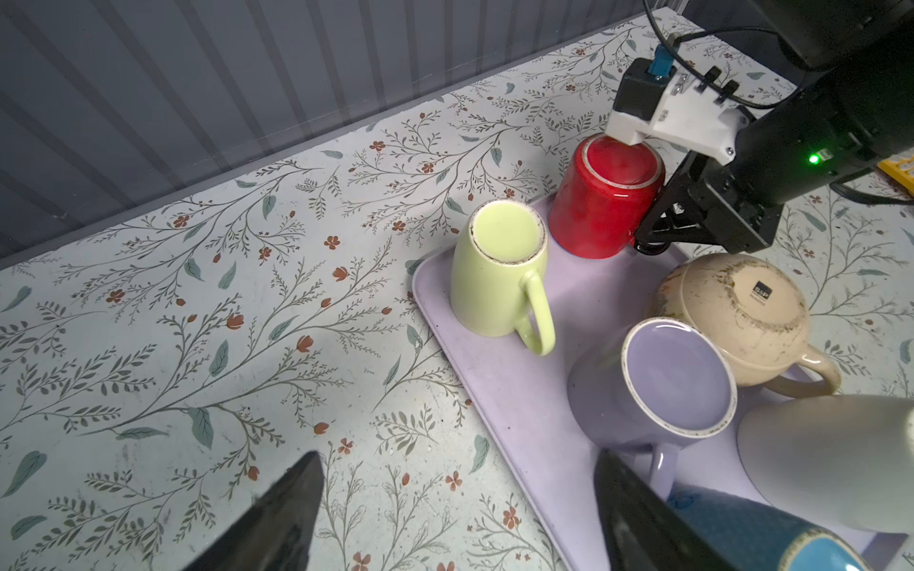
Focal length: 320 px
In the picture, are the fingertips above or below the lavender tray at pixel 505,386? below
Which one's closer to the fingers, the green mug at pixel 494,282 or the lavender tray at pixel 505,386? the green mug
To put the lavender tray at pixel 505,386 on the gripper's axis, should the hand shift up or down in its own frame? down
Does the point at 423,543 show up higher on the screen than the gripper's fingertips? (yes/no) no
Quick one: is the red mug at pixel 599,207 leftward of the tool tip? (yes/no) no
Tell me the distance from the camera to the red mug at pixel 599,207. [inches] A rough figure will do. 11 inches
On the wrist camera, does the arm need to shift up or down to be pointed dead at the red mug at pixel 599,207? up
